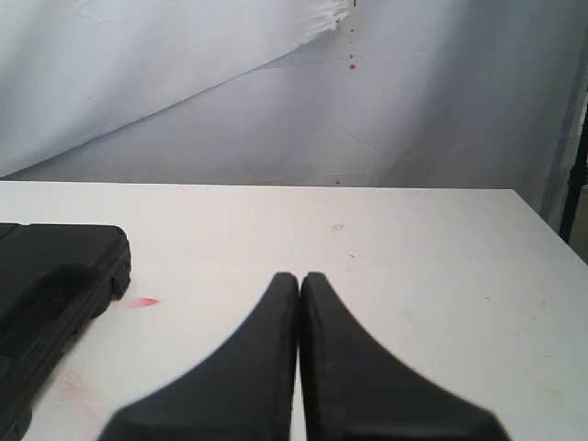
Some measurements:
**When you look at this picture and think about how far things are from the camera, which would you say is nearer, the case seen at (46,276) or the point at (303,264)?**
The case seen at (46,276).

**When you look at this picture and think about how far things are from the camera, which would you say is nearer, the tabletop seen at (423,256) or the point at (310,24)?**
The tabletop seen at (423,256).

**When you look at this picture and think about how far things are from the camera, which would you say is nearer, the point at (568,209) or the point at (367,265)?**
The point at (367,265).

**When you look at this picture and think about how far things are from the camera, which would you say is nearer, the point at (85,67) or the point at (456,274)?**
The point at (456,274).

**Depth reading at the point at (203,299)? Round it.**
0.46 m.

**Calculate the distance from the tabletop seen at (423,256) to the point at (367,265). Round it.**
0.07 m.

**how far the point at (456,274) from the case seen at (46,276)
Round it.**
0.41 m.

